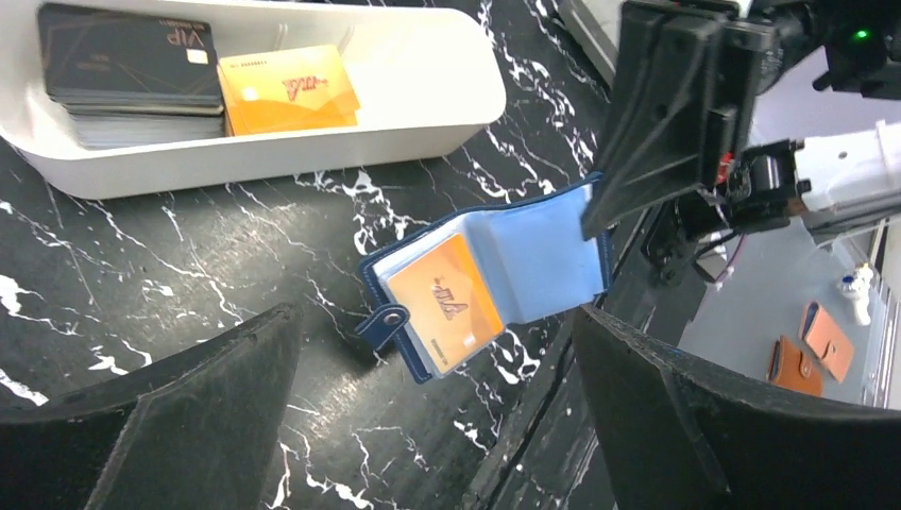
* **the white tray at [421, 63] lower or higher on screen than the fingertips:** higher
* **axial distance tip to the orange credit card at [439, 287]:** 0.081 m
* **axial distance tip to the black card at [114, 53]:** 0.183 m
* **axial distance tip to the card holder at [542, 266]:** 0.095 m
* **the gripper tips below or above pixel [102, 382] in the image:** above
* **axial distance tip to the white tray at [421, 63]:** 0.339 m
